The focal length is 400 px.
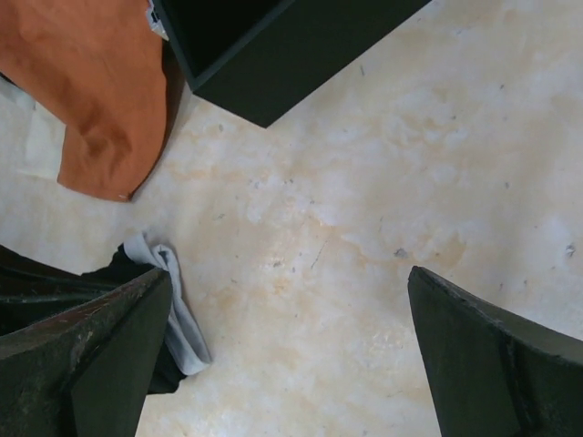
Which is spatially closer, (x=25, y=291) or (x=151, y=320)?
(x=151, y=320)

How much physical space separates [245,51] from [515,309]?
195mm

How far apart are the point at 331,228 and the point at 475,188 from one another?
0.292ft

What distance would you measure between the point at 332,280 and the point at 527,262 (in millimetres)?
111

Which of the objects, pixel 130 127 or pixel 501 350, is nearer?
pixel 501 350

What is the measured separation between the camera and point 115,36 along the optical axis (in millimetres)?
290

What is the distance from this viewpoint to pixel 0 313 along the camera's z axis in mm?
244

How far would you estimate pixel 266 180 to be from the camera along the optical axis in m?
0.28

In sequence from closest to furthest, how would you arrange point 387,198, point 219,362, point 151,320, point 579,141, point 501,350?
1. point 501,350
2. point 151,320
3. point 579,141
4. point 387,198
5. point 219,362

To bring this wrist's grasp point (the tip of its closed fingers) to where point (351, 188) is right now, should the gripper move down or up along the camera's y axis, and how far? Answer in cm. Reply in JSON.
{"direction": "up", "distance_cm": 4.1}

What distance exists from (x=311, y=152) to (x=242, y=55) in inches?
3.18

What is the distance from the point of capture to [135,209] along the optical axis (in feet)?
1.14

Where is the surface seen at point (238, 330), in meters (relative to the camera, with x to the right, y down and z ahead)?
(-0.038, 0.081, 0.285)

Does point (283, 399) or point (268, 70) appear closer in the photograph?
point (268, 70)

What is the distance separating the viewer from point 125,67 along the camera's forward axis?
0.997 feet

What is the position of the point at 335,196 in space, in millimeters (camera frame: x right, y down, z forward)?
(29, -14, 255)

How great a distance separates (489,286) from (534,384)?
0.15m

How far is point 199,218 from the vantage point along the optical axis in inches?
12.22

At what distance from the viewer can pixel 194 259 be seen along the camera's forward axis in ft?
1.02

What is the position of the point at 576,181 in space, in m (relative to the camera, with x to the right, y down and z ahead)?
(0.142, -0.018, 0.192)

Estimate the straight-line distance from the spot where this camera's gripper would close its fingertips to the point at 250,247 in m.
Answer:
0.14

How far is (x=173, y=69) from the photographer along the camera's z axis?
0.32m

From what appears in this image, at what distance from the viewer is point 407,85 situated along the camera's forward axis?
237 millimetres

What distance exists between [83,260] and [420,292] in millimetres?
344

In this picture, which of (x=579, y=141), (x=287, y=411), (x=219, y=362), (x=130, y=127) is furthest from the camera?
(x=130, y=127)

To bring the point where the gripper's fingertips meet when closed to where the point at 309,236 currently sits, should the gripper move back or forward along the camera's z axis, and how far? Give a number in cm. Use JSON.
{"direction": "forward", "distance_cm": 11.3}

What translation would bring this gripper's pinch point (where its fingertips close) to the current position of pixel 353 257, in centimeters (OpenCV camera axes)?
(3.9, 0.3, 9.7)
